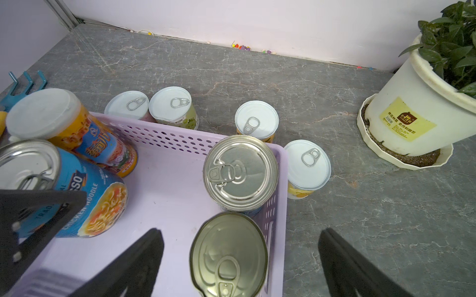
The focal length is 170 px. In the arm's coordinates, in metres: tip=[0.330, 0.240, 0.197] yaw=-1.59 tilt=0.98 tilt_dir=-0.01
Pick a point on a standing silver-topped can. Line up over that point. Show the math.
Standing silver-topped can: pixel (229, 254)
Going straight down, the gripper lands at: (239, 242)
Error right in the image ≈ -0.009 m
Error up in the image ≈ -0.009 m
Image right, in the arm's axes = (cos(yaw), sin(yaw)) = (cos(-1.59), sin(-1.59)) = (-0.019, -1.000)
Image up, in the arm's axes = (-sin(yaw), cos(yaw)) = (1.000, -0.019)
Move = error right × image right + error up × image up = -0.009 × (-0.019, -1.000) + (-0.009) × (1.000, -0.019) = (-0.009, 0.009) m
Goal = tip + move = (0.330, 0.240) + (-0.009, 0.009) = (0.321, 0.249) m
Distance to move = √((-0.009)² + 0.009²) = 0.013 m
Lined up before moving (within 0.02 m)? 0.013 < 0.02, so yes
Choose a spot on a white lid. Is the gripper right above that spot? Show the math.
White lid: pixel (44, 113)
Going straight down, the gripper lands at: (239, 242)
Error right in the image ≈ -0.214 m
Error up in the image ≈ 0.112 m
Image right, in the arm's axes = (cos(yaw), sin(yaw)) = (cos(-1.59), sin(-1.59)) = (-0.019, -1.000)
Image up, in the arm's axes = (-sin(yaw), cos(yaw)) = (1.000, -0.019)
Move = error right × image right + error up × image up = -0.214 × (-0.019, -1.000) + 0.112 × (1.000, -0.019) = (0.116, 0.212) m
Goal = tip + move = (0.330, 0.240) + (0.116, 0.212) = (0.446, 0.452) m
Distance to move = √(0.116² + 0.212²) = 0.242 m
Lined up (within 0.02 m)? 0.242 ≥ 0.02, so no
